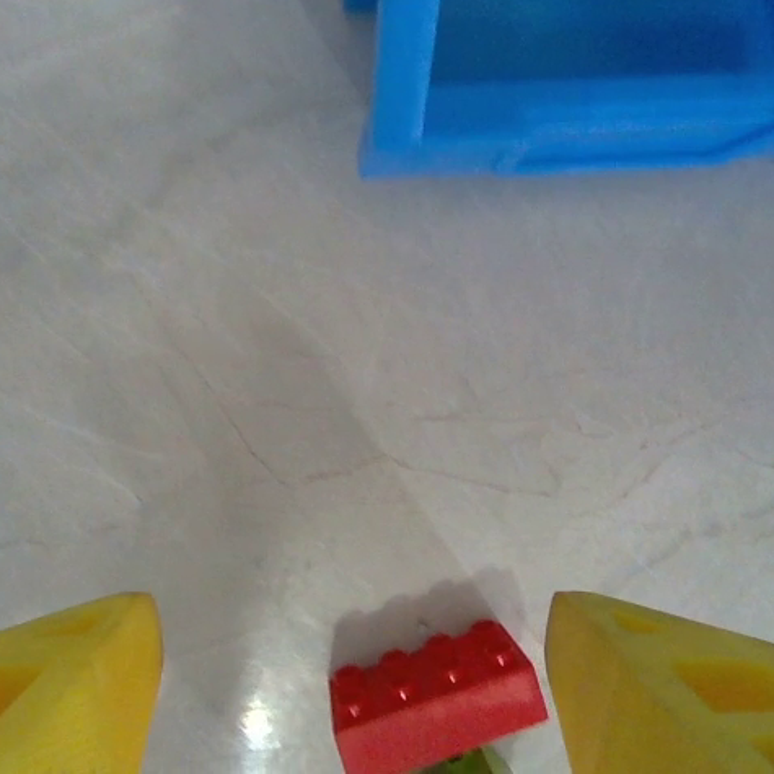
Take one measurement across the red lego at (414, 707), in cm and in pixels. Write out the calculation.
Physical size ≈ 6.3 cm
Opposite edges: (334, 735), (532, 666)
Size in the image = √((532 - 334)² + (735 - 666)²) = 210 px
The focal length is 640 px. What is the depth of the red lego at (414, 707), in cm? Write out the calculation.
Depth = focal length · physical size / size in the image = 640 · 6.3 / 210 = 19.2 cm
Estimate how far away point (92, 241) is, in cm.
20.5
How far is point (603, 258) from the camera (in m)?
0.219
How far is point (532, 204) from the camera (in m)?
0.216
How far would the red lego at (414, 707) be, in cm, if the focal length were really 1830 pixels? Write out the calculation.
Depth = focal length · physical size / size in the image = 1830 · 6.3 / 210 = 54.9 cm
